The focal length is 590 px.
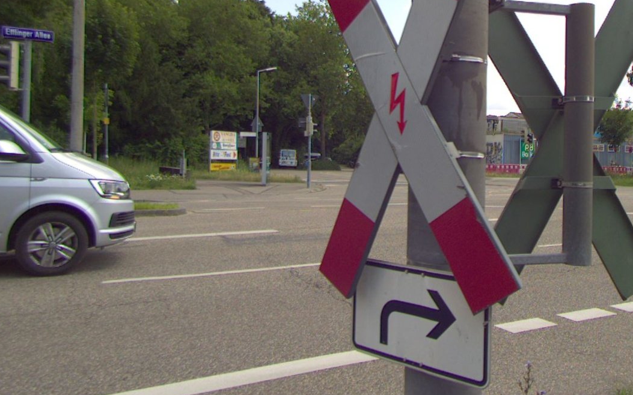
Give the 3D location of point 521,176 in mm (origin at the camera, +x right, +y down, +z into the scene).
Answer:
(787, -73, 2194)

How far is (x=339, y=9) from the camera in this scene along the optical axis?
77.9 inches

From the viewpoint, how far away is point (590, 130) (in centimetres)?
206

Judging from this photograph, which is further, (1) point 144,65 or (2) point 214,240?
(1) point 144,65

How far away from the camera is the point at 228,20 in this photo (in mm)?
57464

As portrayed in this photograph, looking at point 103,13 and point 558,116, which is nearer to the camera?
point 558,116

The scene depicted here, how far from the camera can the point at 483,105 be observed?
1935 mm

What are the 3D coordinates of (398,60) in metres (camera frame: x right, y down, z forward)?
(0.26, -0.41, 1.80)

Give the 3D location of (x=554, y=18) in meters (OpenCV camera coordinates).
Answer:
(0.81, -0.58, 1.89)

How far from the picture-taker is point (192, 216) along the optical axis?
38.7ft

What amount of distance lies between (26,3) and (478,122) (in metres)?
35.4

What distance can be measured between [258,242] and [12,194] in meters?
3.12

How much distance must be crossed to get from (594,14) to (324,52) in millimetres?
58683

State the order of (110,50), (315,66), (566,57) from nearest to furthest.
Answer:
(566,57)
(110,50)
(315,66)

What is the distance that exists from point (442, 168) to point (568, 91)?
775 mm

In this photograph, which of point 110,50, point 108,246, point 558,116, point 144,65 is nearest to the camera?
point 558,116

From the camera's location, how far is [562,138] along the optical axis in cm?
213

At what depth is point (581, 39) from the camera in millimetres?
2029

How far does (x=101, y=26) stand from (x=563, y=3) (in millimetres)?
22791

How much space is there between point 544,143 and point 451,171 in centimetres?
74

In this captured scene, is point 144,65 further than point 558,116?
Yes

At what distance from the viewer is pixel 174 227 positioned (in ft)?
33.8

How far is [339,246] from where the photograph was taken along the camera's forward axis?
27.8ft
